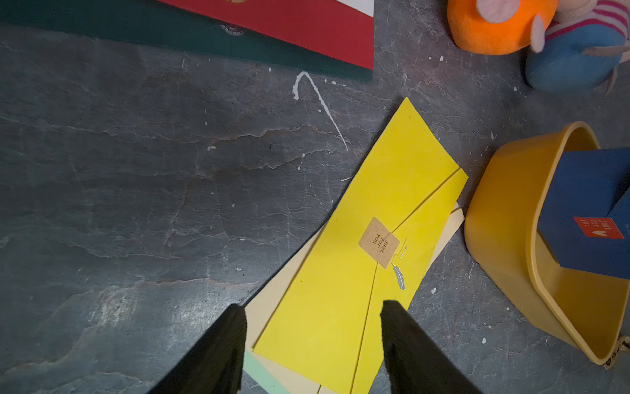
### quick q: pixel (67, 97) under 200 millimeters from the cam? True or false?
True.

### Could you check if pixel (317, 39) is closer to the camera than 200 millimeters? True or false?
True.

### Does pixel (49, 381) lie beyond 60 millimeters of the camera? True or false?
True.

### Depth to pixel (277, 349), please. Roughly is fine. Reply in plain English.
That's 166 millimeters.

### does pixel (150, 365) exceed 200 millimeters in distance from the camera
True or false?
False.

